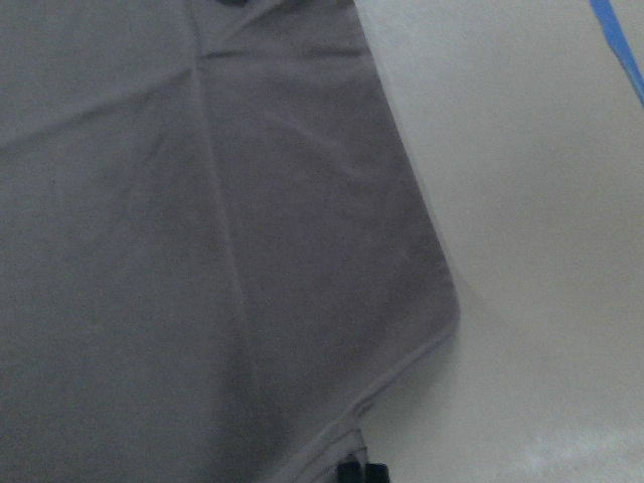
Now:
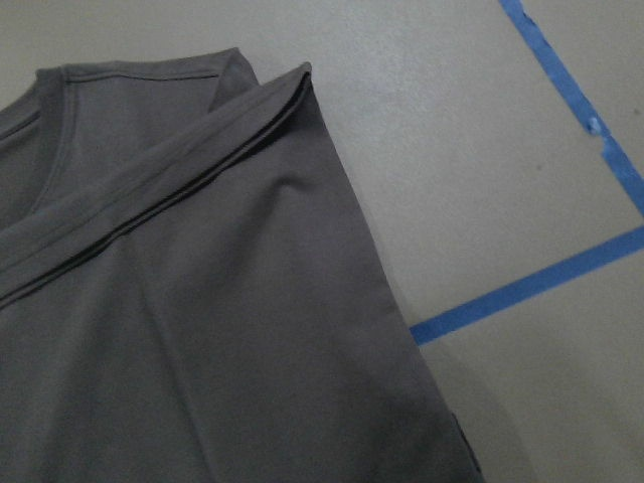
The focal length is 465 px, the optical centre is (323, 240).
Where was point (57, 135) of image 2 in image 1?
out of view
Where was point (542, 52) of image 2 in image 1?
out of view
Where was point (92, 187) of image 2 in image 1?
out of view
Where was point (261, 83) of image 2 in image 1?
out of view
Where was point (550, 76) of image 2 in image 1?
out of view
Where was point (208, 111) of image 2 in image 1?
out of view
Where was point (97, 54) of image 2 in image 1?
out of view
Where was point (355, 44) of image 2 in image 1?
out of view
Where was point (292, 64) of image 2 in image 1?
out of view
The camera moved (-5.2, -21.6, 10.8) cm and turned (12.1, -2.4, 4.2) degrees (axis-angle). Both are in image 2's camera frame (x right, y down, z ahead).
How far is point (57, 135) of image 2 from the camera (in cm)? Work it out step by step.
Match in image 1: out of view, so can't triangulate
Depth by eye ≈ 30.6 cm
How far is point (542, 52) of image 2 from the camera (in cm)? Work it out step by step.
Match in image 1: out of view, so can't triangulate
Depth by eye ≈ 25.6 cm
